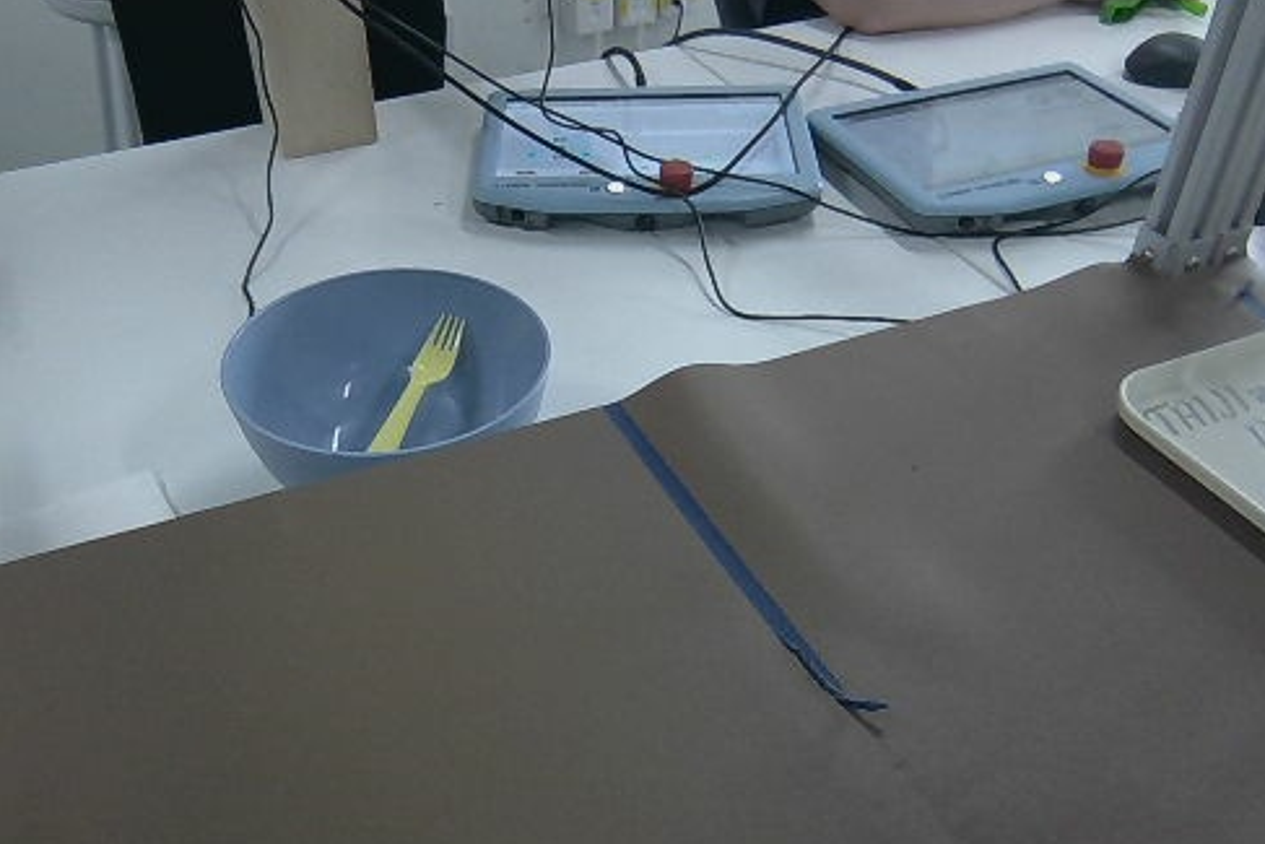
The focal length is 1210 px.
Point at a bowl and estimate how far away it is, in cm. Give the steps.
Position in the image: (315, 367)
Opposite edges: (229, 404), (540, 322)
Size in pixels = sqrt((540 - 229)^2 + (404 - 322)^2) = 322 px
True size: about 19.3 cm
Distance = focal length * true size / size in pixels = 1210 * 19.3 / 322 = 72.5 cm
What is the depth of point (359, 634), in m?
0.54
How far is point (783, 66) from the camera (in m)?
1.22
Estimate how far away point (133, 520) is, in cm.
75.2
